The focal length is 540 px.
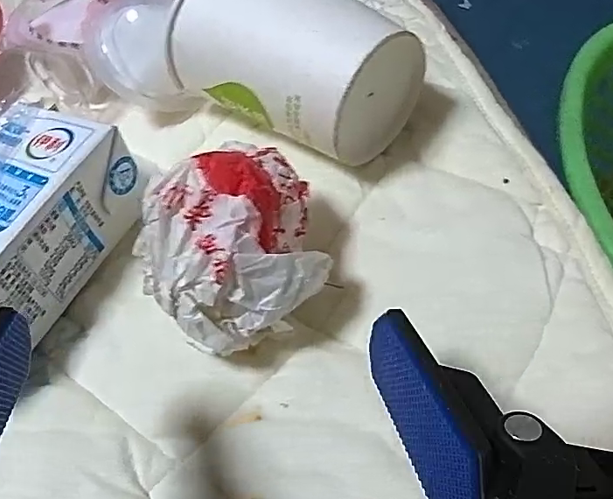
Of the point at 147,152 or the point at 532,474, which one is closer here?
the point at 532,474

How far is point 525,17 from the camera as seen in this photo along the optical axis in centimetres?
73.7

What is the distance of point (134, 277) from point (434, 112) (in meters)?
0.132

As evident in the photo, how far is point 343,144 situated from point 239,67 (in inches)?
1.83

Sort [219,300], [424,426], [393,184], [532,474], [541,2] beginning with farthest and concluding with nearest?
1. [541,2]
2. [393,184]
3. [219,300]
4. [424,426]
5. [532,474]

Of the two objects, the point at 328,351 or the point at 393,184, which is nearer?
the point at 328,351

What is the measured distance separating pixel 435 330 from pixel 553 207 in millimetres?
64

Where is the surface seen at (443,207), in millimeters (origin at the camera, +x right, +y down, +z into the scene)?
(48, -14, 184)

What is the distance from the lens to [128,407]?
0.508 ft

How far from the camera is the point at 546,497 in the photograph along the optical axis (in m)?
0.067

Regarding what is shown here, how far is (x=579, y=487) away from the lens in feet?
0.247

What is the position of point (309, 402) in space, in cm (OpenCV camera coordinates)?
(0.2, 4.4, 15.1)

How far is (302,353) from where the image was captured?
160 mm

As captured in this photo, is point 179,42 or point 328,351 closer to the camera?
point 328,351

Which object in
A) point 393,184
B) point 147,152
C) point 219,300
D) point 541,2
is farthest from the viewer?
point 541,2

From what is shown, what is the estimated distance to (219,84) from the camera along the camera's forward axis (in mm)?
195

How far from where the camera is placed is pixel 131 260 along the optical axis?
0.189m

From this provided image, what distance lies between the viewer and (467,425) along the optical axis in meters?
0.084

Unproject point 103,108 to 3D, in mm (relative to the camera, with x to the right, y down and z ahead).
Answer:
(-101, -70, 250)

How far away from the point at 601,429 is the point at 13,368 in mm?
151

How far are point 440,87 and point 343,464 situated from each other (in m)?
0.154

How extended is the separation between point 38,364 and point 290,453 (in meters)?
0.092

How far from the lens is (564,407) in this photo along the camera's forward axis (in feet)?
0.454
